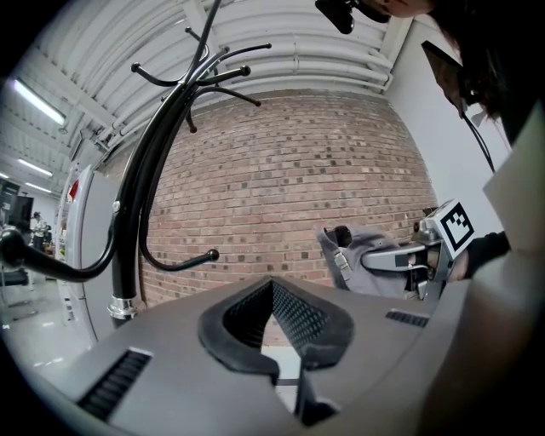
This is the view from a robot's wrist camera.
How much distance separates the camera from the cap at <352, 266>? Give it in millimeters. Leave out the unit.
197
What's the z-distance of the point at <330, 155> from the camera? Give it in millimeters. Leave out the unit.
832
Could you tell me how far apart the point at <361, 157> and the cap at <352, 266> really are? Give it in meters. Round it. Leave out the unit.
0.97
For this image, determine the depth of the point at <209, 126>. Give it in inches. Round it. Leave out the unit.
40
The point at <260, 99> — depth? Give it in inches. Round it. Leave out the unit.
41
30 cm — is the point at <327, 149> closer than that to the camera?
No.
